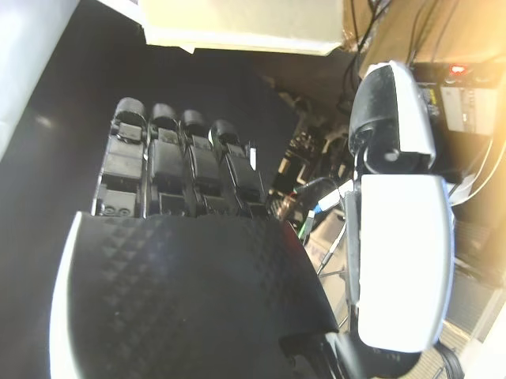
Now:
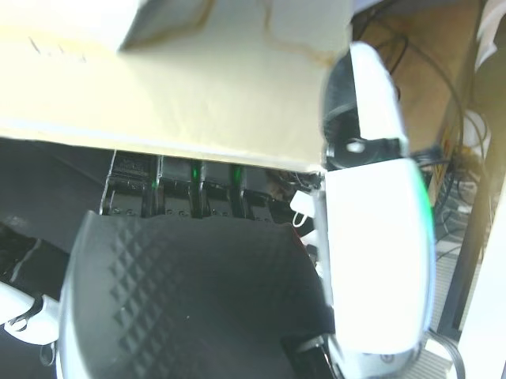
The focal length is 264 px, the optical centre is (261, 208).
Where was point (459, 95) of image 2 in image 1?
out of view
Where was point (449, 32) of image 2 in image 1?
out of view
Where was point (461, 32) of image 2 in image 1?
out of view
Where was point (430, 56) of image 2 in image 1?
out of view
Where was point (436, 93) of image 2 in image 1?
out of view
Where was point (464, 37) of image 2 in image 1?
out of view
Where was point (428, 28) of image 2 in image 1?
out of view
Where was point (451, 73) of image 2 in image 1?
out of view
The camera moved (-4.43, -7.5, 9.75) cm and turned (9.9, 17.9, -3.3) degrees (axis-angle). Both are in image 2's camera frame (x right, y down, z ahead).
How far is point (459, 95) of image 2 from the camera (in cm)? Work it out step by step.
Match in image 1: out of view, so can't triangulate
Depth ≈ 52.7 cm
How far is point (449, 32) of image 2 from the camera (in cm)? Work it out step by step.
Match in image 1: out of view, so can't triangulate
Depth ≈ 55.9 cm
